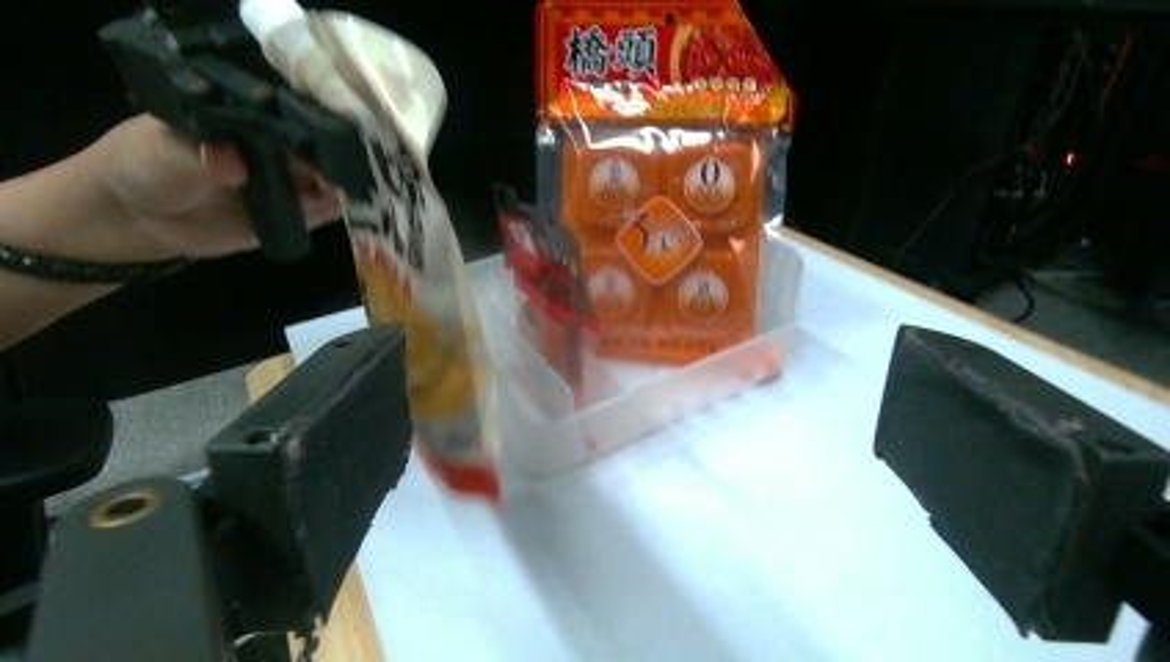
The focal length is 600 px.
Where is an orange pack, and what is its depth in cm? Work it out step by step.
Pixel: (663, 92)
Edge pixels: (539, 182), (782, 182)
Span in the image = 782 - 539 = 243 px
Real span ≈ 17.7 cm
Depth = focal length × real span / span in the image = 600 × 17.7 / 243 = 43.7 cm
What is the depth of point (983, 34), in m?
1.274
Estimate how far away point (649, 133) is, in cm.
42.8
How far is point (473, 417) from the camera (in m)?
0.197
